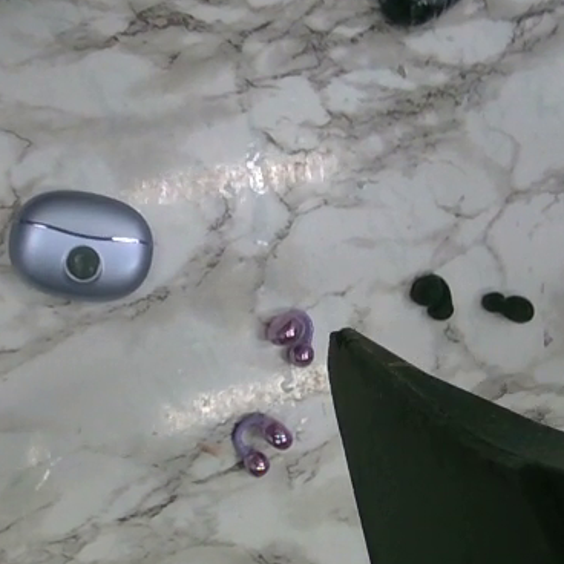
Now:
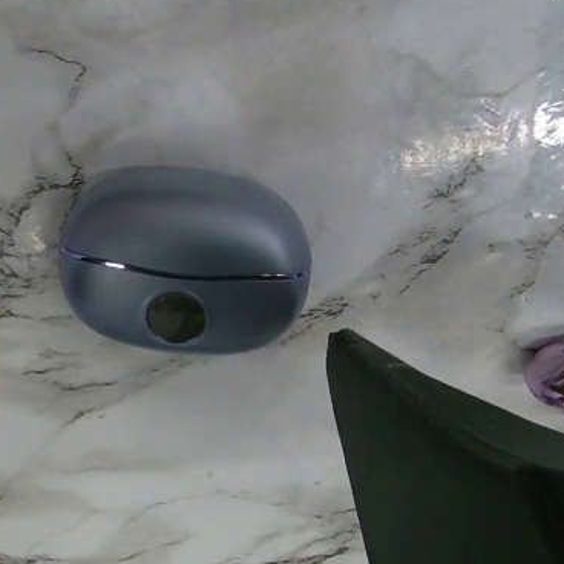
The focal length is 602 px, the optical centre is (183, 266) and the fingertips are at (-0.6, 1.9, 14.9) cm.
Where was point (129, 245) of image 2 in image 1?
[60, 218]
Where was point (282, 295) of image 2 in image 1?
[142, 256]
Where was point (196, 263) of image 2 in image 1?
[97, 229]
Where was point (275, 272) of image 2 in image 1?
[139, 239]
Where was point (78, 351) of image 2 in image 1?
out of view
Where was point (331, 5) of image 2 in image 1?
[157, 131]
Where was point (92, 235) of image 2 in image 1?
[38, 213]
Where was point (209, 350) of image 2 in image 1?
[98, 292]
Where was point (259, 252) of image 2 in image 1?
[130, 228]
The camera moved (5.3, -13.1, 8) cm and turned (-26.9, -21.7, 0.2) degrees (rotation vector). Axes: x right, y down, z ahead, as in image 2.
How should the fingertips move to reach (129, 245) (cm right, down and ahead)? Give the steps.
Match in image 1: (60, 218)
Lens distortion: small
With the camera's turn undone = (60, 218) rotated by (26.9, 21.7, -0.2) degrees = (294, -105)
Disparity in y = -105 - 245 = -350 px
Pixels from centre = -105 - 266 = -371 px
Depth = (focal length · move down - pixels from centre · move ahead) / disparity = (602 · (-13.1) - (-371) · 8) / (-350) = (-7886.2 - (-2968)) / (-350) = -4918.2 / (-350) = 14.1 cm
Right of the camera = (x - centre x) · depth / focal length = (129 - 183) · 14.1 / 602 = -1.3 cm
Down from the camera = (y - centre y) · depth / focal length = (245 - 266) · 14.1 / 602 = -0.5 cm
From the fingertips = (right, down, depth) - fingertips = (-1.3, -0.5, 14.1) - (-0.6, 1.9, 14.9) = (-0.7, -2.4, -0.8) cm
If I closed now, would that point be between the fingertips? no
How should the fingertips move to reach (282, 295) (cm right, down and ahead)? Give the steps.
Match in image 1: (142, 256)
Lens distortion: small
With the camera's turn undone = (142, 256) rotated by (26.9, 21.7, -0.2) degrees = (391, -65)
Disparity in y = -65 - 295 = -360 px
Pixels from centre = -65 - 266 = -331 px
Depth = (focal length · move down - pixels from centre · move ahead) / disparity = (602 · (-13.1) - (-331) · 8) / (-360) = (-7886.2 - (-2648)) / (-360) = -5238.2 / (-360) = 14.6 cm
Right of the camera = (x - centre x) · depth / focal length = (282 - 183) · 14.6 / 602 = 2.4 cm
Down from the camera = (y - centre y) · depth / focal length = (295 - 266) · 14.6 / 602 = 0.7 cm
From the fingertips = (right, down, depth) - fingertips = (2.4, 0.7, 14.6) - (-0.6, 1.9, 14.9) = (3.0, -1.2, -0.3) cm
If I closed now, would that point be between the fingertips? maybe
